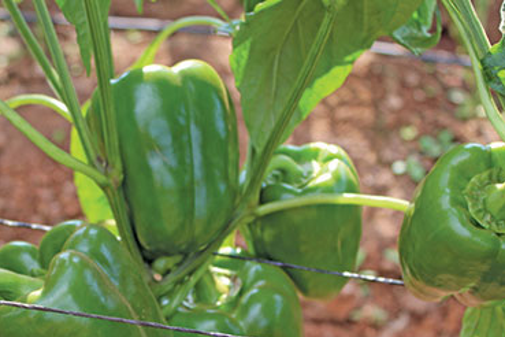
Q: What's the grasp width for the thin stem at (334, 202)? [cm]
A: 0.4 cm
Q: What distance separates the green stem at (18, 123) from the camera? [cm]
A: 61.8 cm
Q: Tell me the distance from the viewpoint to the thin stem at (334, 202). [cm]
A: 66.7 cm
